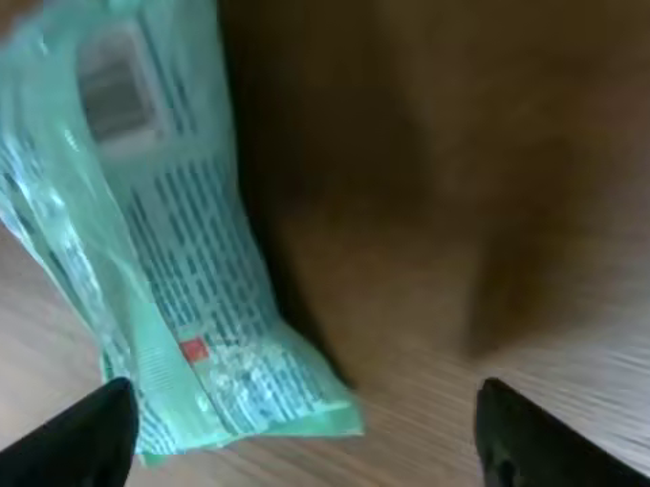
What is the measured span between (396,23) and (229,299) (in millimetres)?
69

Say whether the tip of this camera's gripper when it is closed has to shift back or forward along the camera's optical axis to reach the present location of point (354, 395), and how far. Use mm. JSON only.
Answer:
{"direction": "forward", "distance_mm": 36}

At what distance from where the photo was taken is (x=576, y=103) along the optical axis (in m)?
0.08

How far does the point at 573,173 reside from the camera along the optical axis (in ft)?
0.29

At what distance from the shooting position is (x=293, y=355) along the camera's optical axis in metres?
0.11

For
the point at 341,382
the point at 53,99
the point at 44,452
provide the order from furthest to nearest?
the point at 341,382, the point at 53,99, the point at 44,452

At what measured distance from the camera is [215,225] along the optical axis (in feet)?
0.31

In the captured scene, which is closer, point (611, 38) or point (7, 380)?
point (611, 38)

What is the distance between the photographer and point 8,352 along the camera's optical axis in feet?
0.72

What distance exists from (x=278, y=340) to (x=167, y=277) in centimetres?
3.1

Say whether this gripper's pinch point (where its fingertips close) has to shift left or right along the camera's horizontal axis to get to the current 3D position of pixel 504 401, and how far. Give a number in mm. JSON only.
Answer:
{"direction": "right", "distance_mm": 39}

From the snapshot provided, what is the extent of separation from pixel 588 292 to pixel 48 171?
11.5 cm

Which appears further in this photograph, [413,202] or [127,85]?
[413,202]

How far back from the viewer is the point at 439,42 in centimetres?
8.9

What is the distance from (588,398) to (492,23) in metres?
0.08

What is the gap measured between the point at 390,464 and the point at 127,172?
112 mm

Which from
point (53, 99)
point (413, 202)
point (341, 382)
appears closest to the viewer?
point (53, 99)

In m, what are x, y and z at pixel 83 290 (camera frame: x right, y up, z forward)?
(-0.058, -0.011, 0.101)

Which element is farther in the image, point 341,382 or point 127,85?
point 341,382

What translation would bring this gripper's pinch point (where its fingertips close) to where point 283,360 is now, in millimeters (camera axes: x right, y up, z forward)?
(-4, 6, 13)

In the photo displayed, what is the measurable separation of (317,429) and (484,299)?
0.06m

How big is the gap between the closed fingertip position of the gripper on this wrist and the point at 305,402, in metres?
0.02

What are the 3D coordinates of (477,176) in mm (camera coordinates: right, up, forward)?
(32, 14, 95)

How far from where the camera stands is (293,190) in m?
0.12

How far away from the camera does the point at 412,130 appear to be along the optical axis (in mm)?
97

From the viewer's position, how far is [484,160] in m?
0.09

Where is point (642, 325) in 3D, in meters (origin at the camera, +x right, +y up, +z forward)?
(0.064, -0.017, 0.092)
